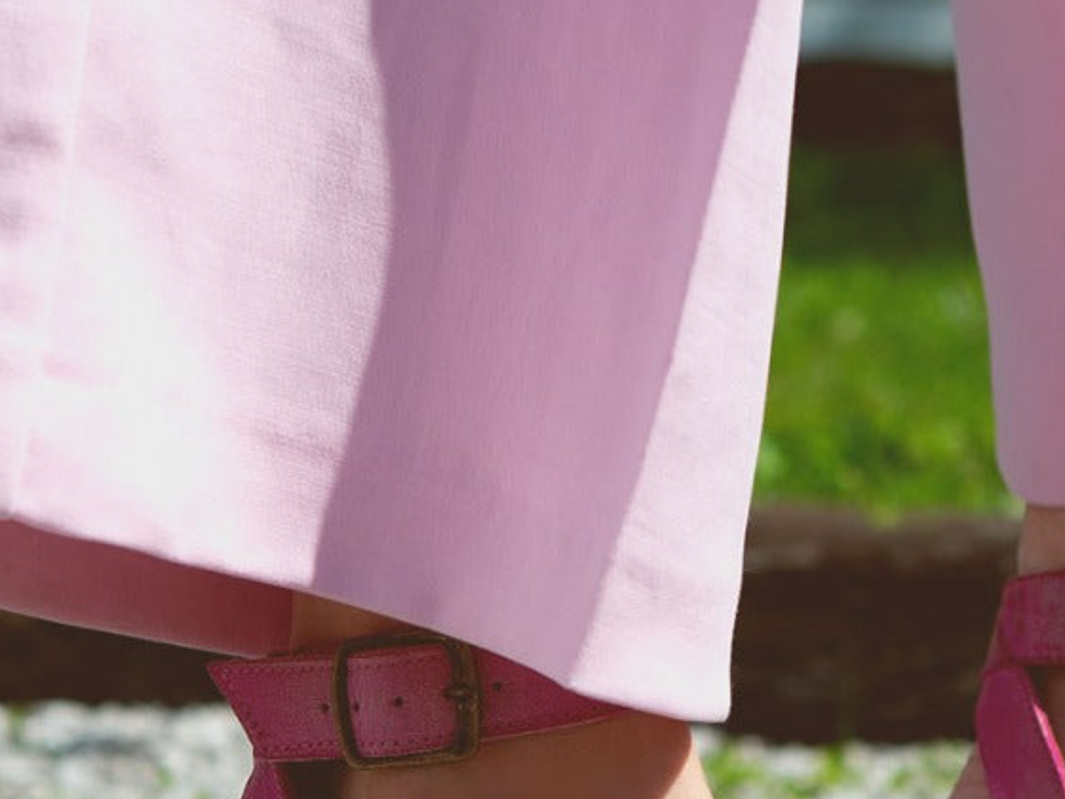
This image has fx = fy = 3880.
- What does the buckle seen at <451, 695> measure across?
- Somewhere near 3 cm.
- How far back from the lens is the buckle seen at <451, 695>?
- The depth is 82 cm.
